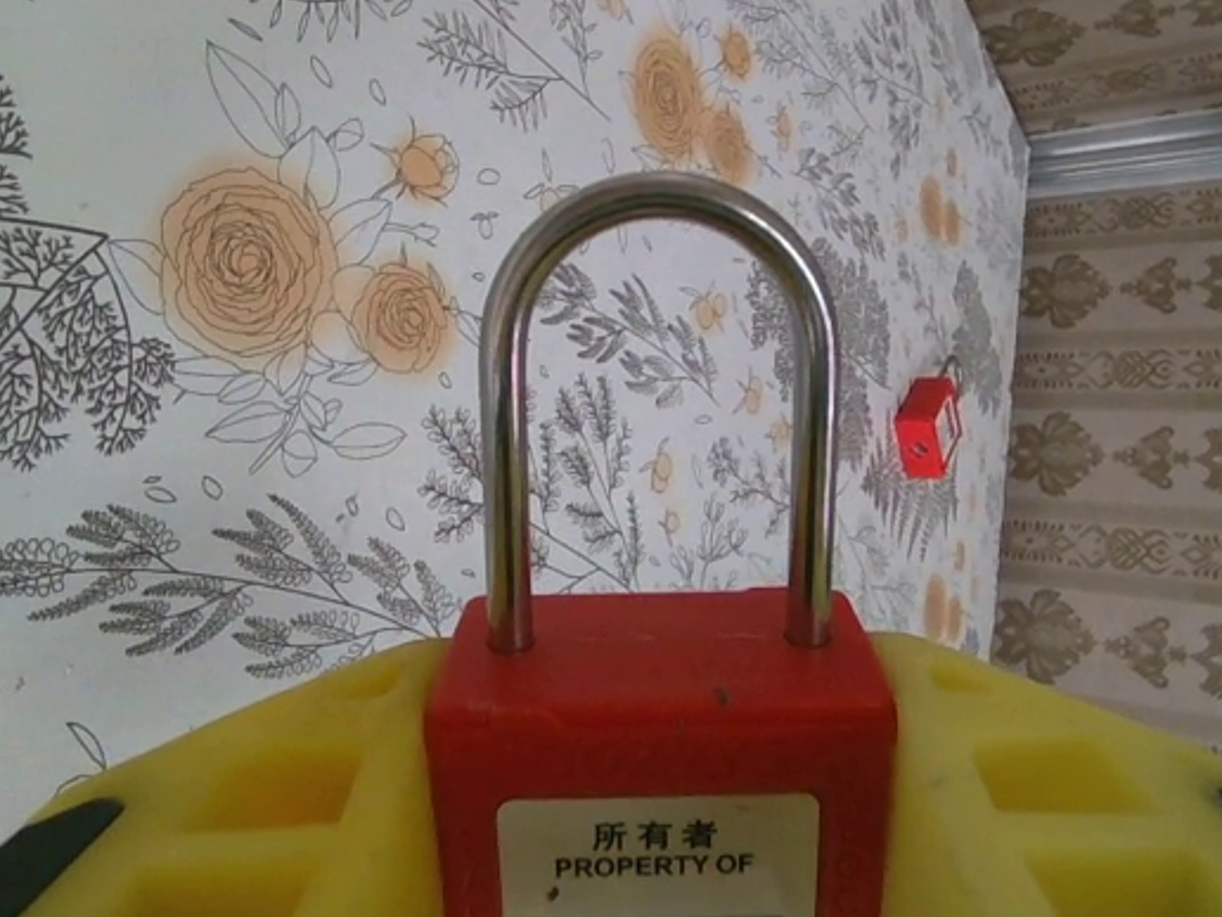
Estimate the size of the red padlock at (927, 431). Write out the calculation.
Real size ≈ 5.6 cm
Endpoints: (924, 377), (930, 476)
Size in the image = sqrt((930 - 924)^2 + (476 - 377)^2) = 99 px
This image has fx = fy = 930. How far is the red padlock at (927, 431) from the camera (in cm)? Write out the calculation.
Depth = focal length * real size / size in the image = 930 * 5.6 / 99 = 52.6 cm
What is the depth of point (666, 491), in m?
0.32
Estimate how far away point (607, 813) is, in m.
0.07
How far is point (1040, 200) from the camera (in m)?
0.81
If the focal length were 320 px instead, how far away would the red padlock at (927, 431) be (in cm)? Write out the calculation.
Depth = focal length * real size / size in the image = 320 * 5.6 / 99 = 18.1 cm
